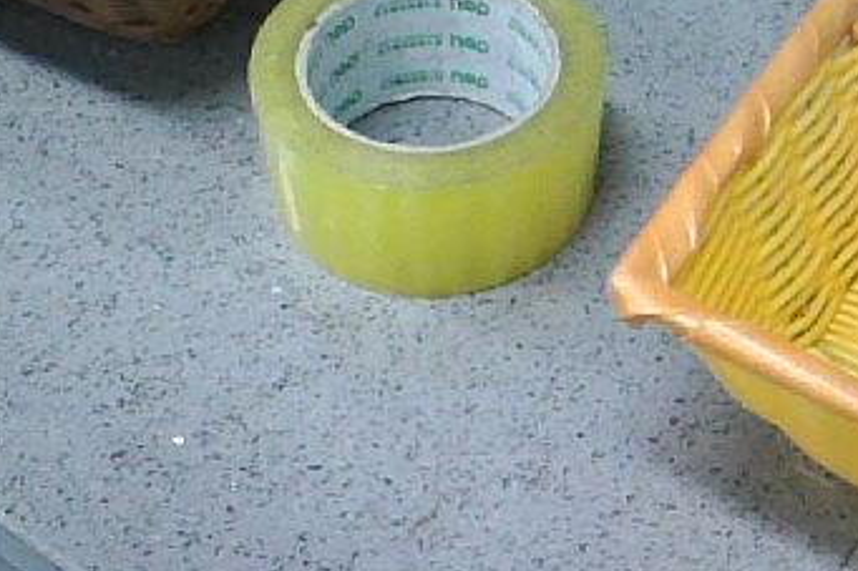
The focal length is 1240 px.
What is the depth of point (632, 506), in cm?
35.1
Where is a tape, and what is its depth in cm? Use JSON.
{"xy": [406, 23], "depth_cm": 41.7}
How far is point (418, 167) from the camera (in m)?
0.360
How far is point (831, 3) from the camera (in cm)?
36.3
